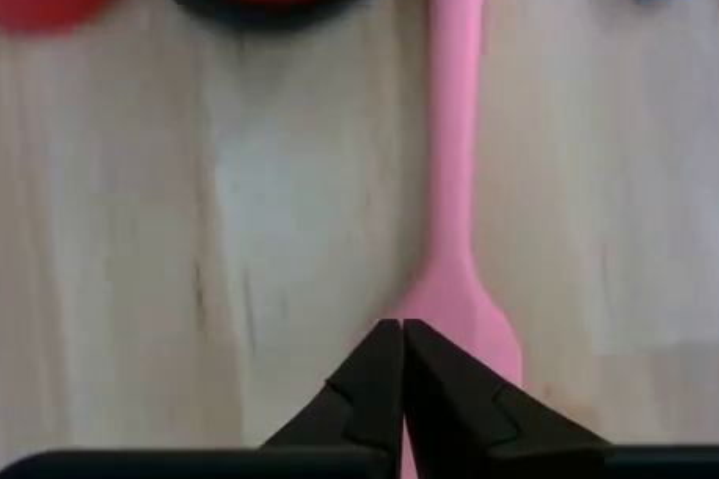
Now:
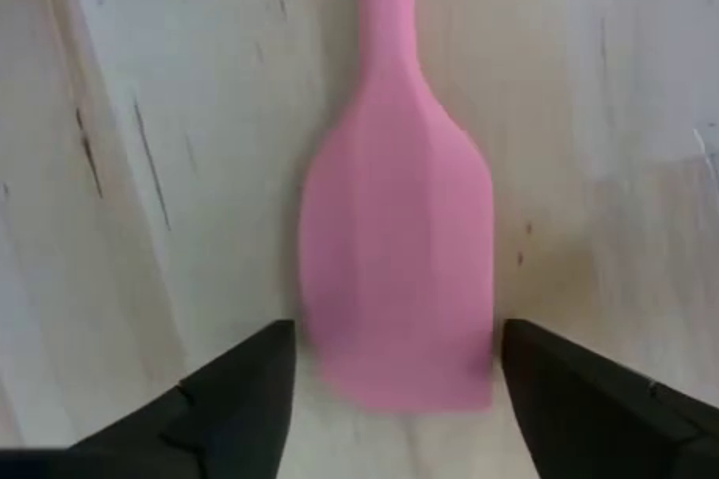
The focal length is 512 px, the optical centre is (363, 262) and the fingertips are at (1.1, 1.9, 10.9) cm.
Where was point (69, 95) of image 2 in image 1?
[194, 251]
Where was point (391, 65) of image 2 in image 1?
[447, 261]
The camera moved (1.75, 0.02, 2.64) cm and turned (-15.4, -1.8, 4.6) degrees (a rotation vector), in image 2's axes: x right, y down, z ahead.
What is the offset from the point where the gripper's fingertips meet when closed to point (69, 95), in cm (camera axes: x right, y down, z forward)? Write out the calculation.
In image 1: (194, 251)
Lens distortion: small
Corrected for the turn = (194, 251) rotated by (15.4, 1.8, -4.6) degrees = (199, 124)
Parallax in x = 199 − 69 = 130 px
Pixels from centre = 199 − 363 = -164 px
Depth = (focal length × move right − pixels from centre × move ahead) / parallax = (512 × 1.75 − (-164) × 2.64) / 130 = (896 − (-432.96)) / 130 = 1328.96 / 130 = 10.2 cm
Right of the camera = (x − centre x) × depth / focal length = (69 − 363) × 10.2 / 512 = -5.9 cm
Down from the camera = (y − centre y) × depth / focal length = (95 − 262) × 10.2 / 512 = -3.3 cm
From the fingertips = (right, down, depth) − fingertips = (-5.9, -3.3, 10.2) − (1.1, 1.9, 10.9) = (-7.0, -5.2, -0.7) cm
Is that point where the fingertips would close? no
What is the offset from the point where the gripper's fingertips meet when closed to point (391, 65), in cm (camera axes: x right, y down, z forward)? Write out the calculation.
In image 1: (447, 261)
Lens distortion: small
Corrected for the turn = (447, 261) rotated by (15.4, 1.8, -4.6) degrees = (461, 112)
Parallax in x = 461 − 391 = 70 px
Pixels from centre = 461 − 363 = 98 px
Depth = (focal length × move right − pixels from centre × move ahead) / parallax = (512 × 1.75 − 98 × 2.64) / 70 = (896 − 258.72) / 70 = 637.28 / 70 = 9.1 cm
Right of the camera = (x − centre x) × depth / focal length = (391 − 363) × 9.1 / 512 = 0.5 cm
Down from the camera = (y − centre y) × depth / focal length = (65 − 262) × 9.1 / 512 = -3.5 cm
From the fingertips = (right, down, depth) − fingertips = (0.5, -3.5, 9.1) − (1.1, 1.9, 10.9) = (-0.6, -5.4, -1.8) cm
Is that point where the fingertips would close? no
